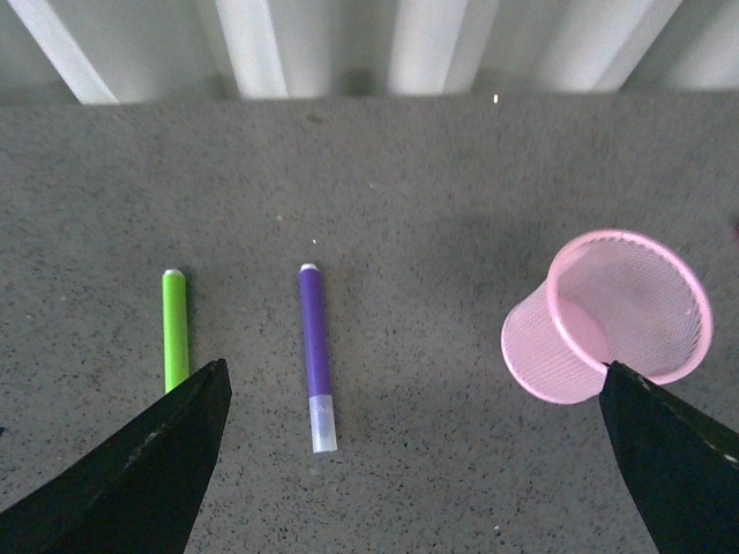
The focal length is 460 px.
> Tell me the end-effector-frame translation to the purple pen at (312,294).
5.0 cm to the left / 10.4 cm down / 20.8 cm forward
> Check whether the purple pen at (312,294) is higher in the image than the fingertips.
Yes
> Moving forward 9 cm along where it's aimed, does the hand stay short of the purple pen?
Yes
